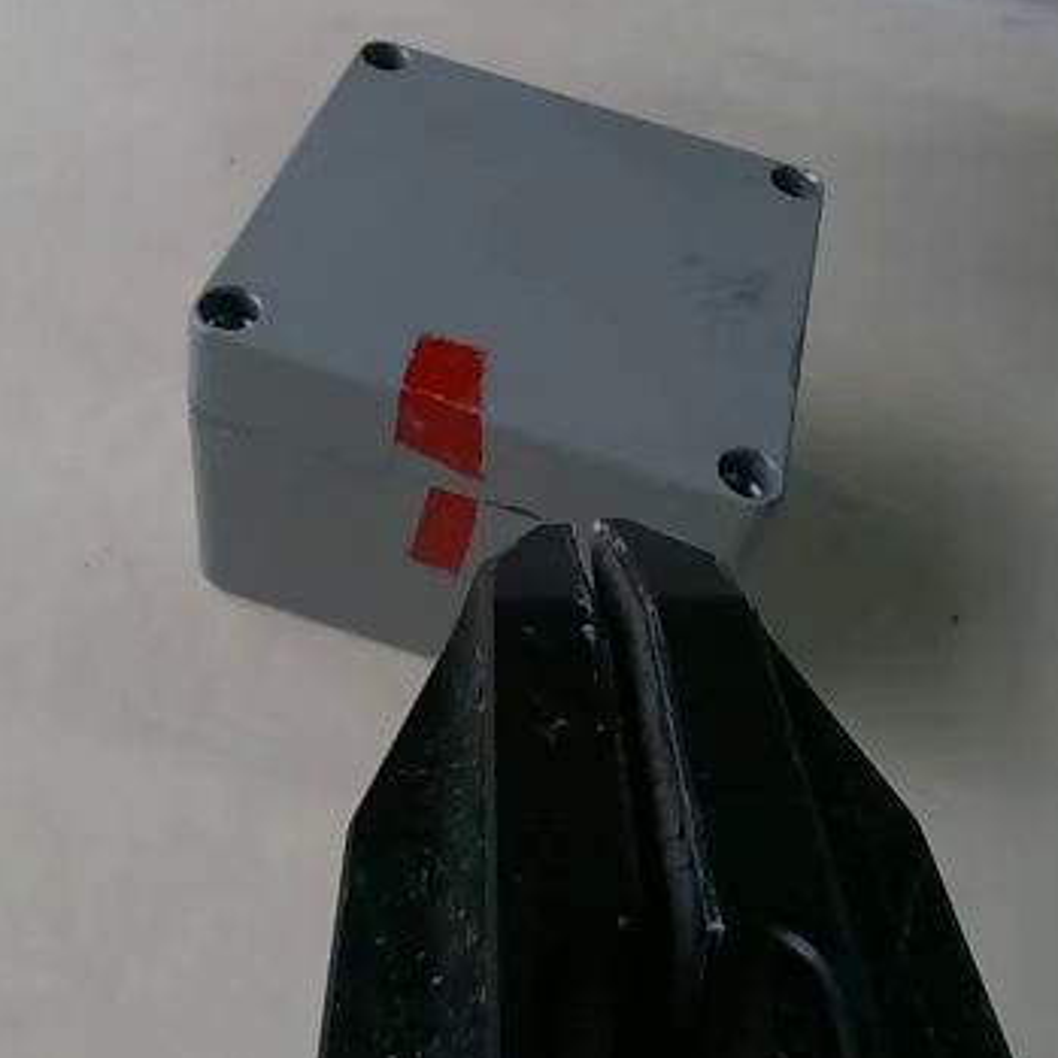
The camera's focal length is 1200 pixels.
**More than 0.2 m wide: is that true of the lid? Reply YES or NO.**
NO

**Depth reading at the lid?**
That's 0.165 m.

